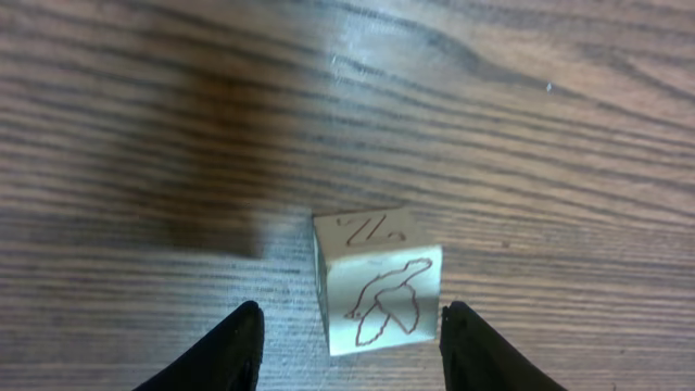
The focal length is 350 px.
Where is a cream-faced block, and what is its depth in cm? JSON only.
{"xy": [377, 254], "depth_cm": 8.7}
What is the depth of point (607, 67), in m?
0.117
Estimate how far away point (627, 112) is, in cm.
12.4
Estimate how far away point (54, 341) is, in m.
0.108
